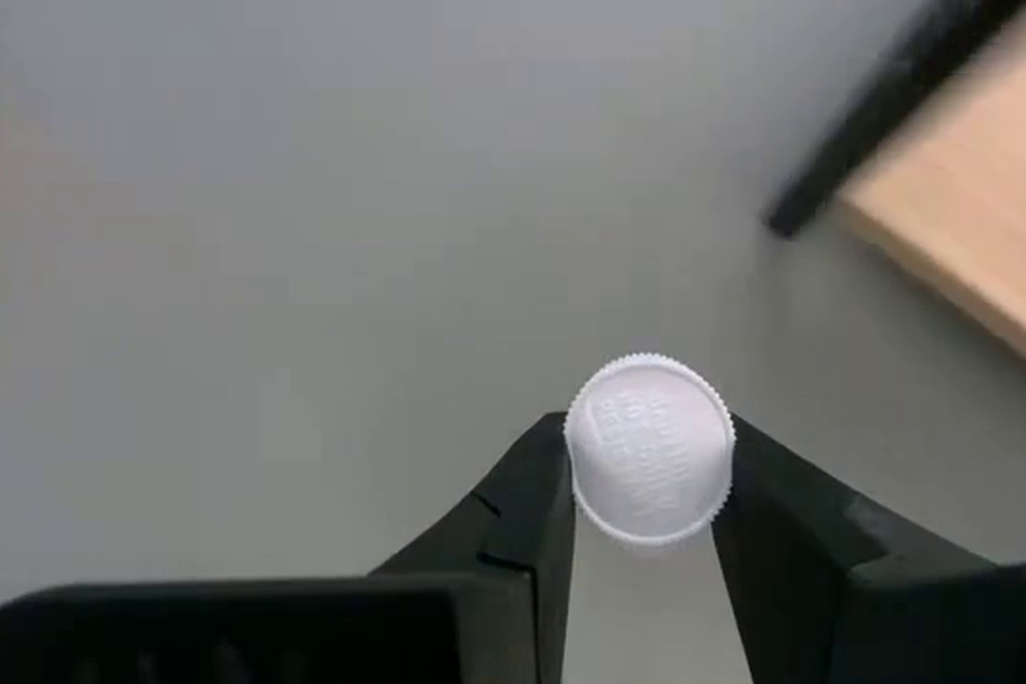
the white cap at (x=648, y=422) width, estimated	2.4 centimetres
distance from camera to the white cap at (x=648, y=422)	9.4 centimetres
